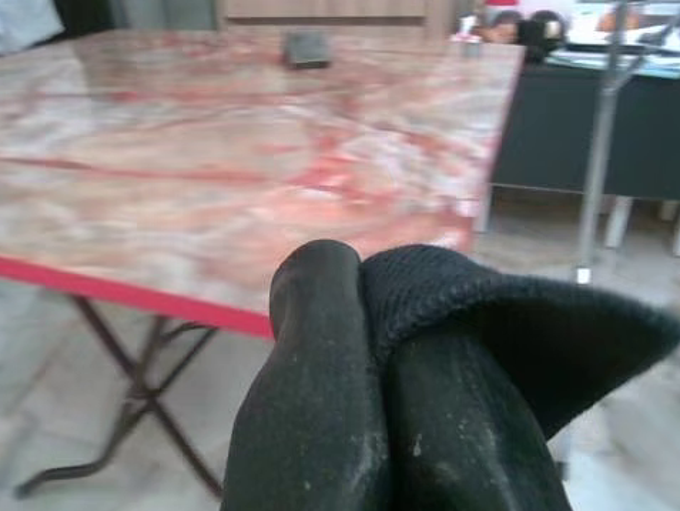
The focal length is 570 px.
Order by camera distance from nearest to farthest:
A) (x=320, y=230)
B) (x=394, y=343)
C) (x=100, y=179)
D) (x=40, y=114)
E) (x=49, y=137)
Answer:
(x=394, y=343) < (x=320, y=230) < (x=100, y=179) < (x=49, y=137) < (x=40, y=114)

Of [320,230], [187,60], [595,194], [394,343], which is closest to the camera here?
[394,343]

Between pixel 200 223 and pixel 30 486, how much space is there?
86.2 cm

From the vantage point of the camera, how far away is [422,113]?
1.962 feet

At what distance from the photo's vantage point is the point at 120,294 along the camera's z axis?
330 mm

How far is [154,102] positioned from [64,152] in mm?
169

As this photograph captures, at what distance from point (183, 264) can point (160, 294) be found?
30 mm

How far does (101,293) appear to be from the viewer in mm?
333

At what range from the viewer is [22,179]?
46.0 centimetres

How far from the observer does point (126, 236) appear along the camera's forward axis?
37.5 cm

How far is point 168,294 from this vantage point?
318mm

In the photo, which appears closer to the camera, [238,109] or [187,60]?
[238,109]

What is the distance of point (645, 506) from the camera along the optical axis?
0.999 metres

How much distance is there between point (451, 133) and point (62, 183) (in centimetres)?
34.6

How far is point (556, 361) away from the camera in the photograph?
0.076m

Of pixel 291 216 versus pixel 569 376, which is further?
pixel 291 216

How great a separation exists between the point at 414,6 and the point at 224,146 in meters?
0.982

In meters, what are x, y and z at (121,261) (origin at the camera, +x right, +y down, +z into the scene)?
(-0.134, 0.004, 0.348)

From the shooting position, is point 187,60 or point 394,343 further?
point 187,60

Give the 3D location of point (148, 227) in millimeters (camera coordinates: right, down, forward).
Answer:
(-129, -19, 385)

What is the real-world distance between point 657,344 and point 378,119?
53.2 cm

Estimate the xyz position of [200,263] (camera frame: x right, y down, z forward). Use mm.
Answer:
(-84, 5, 346)

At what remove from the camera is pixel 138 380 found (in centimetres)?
75.9
